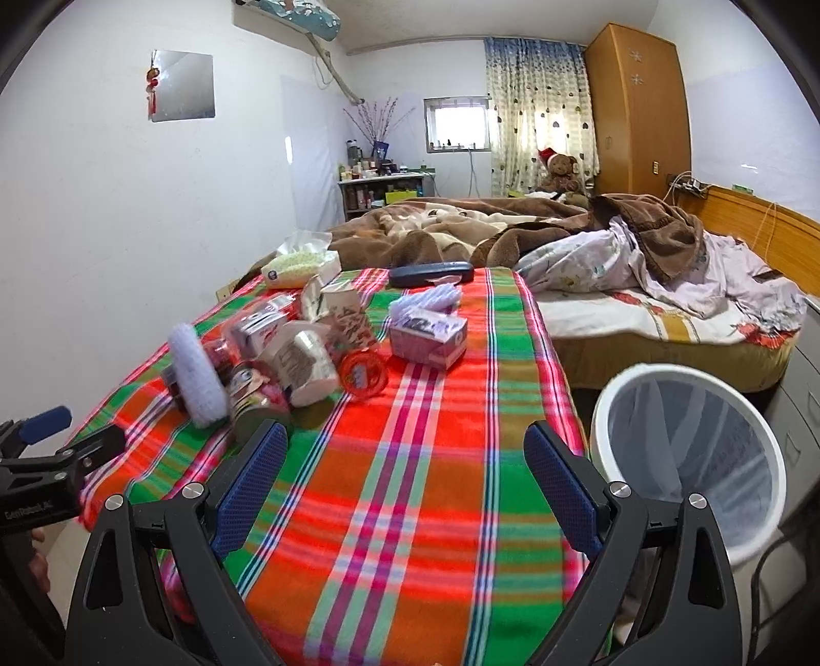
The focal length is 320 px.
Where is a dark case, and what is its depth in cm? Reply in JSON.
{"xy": [431, 274], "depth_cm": 51.6}
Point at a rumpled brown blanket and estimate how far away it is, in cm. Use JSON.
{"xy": [461, 225], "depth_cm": 93.5}
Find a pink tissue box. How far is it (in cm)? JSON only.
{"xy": [428, 337], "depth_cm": 30.6}
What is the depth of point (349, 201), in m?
2.46
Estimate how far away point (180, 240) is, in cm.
107.3
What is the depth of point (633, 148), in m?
1.32
